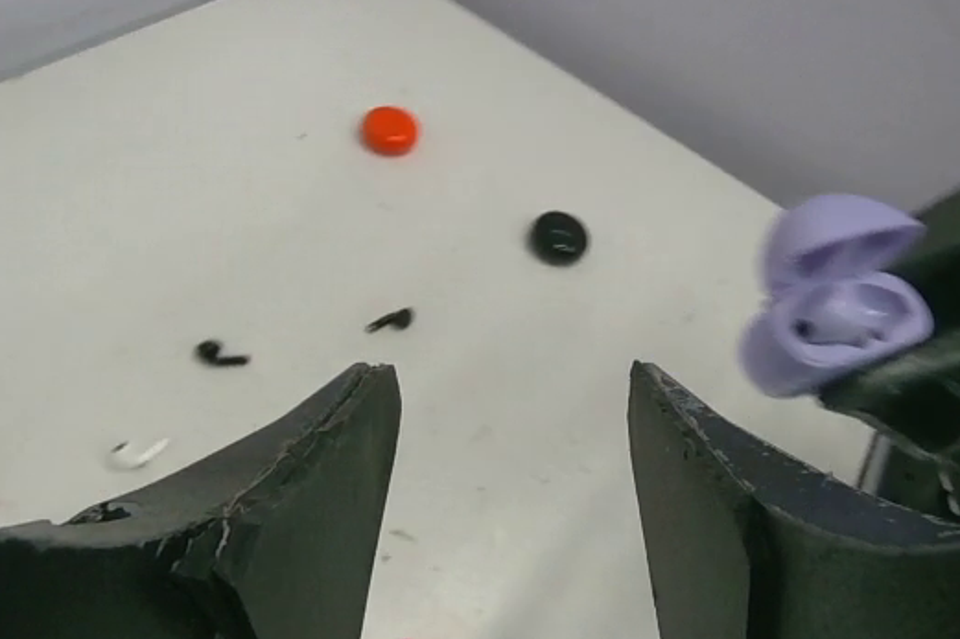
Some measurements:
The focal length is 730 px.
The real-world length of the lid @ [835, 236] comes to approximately 4 cm.
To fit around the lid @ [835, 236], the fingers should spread 2 cm.
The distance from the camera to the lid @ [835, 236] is 16 cm.
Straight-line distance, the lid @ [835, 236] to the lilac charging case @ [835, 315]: 2 cm.
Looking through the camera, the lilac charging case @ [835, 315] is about 17 cm away.
